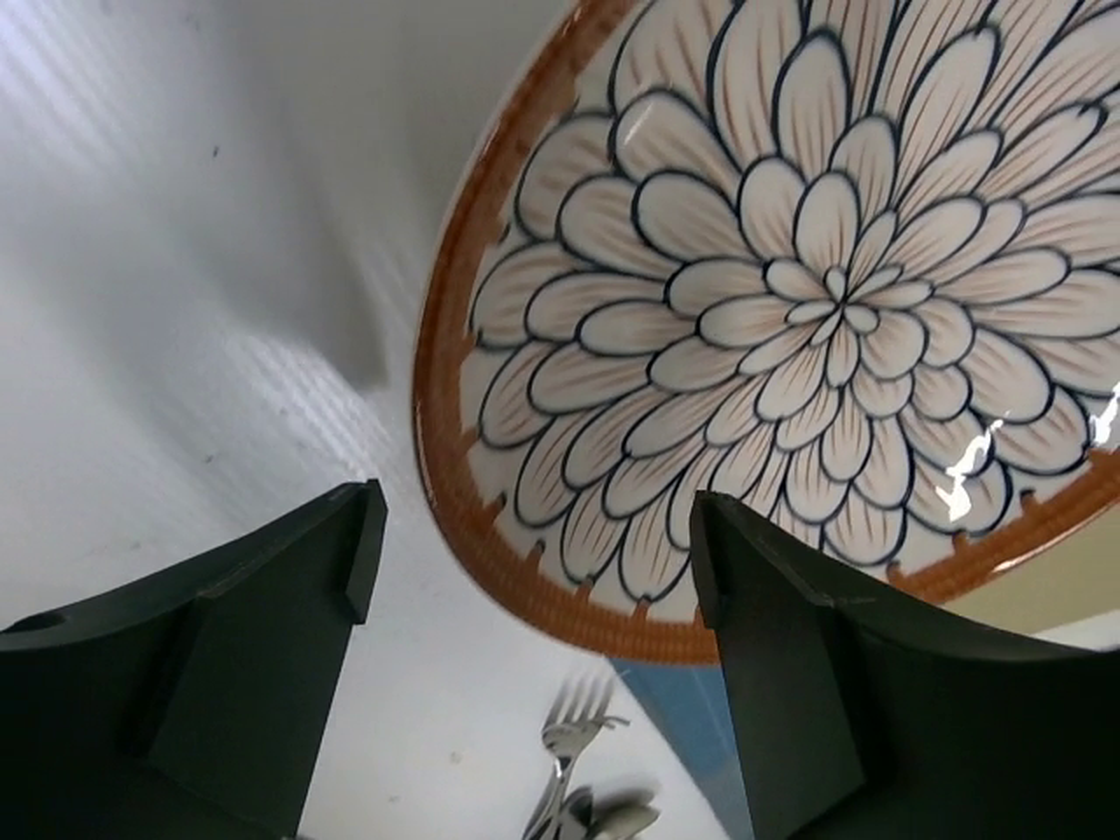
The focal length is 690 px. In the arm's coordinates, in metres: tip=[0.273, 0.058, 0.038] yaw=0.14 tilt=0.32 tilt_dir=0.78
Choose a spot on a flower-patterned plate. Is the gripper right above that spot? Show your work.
Flower-patterned plate: pixel (779, 254)
Going straight down, the gripper lands at: (528, 492)
Gap right in the image ≈ 0.060 m
Gap up in the image ≈ 0.043 m
Image right, in the arm's axes = (cos(yaw), sin(yaw)) = (cos(0.14), sin(0.14)) = (0.990, 0.140)
Image up, in the arm's axes = (-sin(yaw), cos(yaw)) = (-0.140, 0.990)
Move = gap right · image right + gap up · image up = 0.060 · (0.990, 0.140) + 0.043 · (-0.140, 0.990) = (0.053, 0.051) m
Target = tip + move = (0.273, 0.058) + (0.053, 0.051) = (0.326, 0.109) m
Distance to move = √(0.053² + 0.051²) = 0.074 m
Lined up (within 0.02 m)? 0.074 ≥ 0.02, so no
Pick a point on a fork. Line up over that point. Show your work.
Fork: pixel (578, 718)
Going straight down, the gripper lands at: (528, 492)
Gap right in the image ≈ 0.024 m
Gap up in the image ≈ -0.168 m
Image right, in the arm's axes = (cos(yaw), sin(yaw)) = (cos(0.14), sin(0.14)) = (0.990, 0.140)
Image up, in the arm's axes = (-sin(yaw), cos(yaw)) = (-0.140, 0.990)
Move = gap right · image right + gap up · image up = 0.024 · (0.990, 0.140) + (-0.168) · (-0.140, 0.990) = (0.047, -0.163) m
Target = tip + move = (0.273, 0.058) + (0.047, -0.163) = (0.320, -0.105) m
Distance to move = √(0.047² + (-0.163)²) = 0.170 m
Lined up already (within 0.02 m)? 0.170 ≥ 0.02, so no
